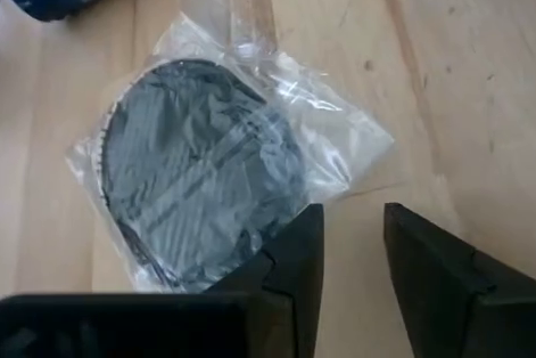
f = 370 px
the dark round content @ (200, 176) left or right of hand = left
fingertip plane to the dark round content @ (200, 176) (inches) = 1.0
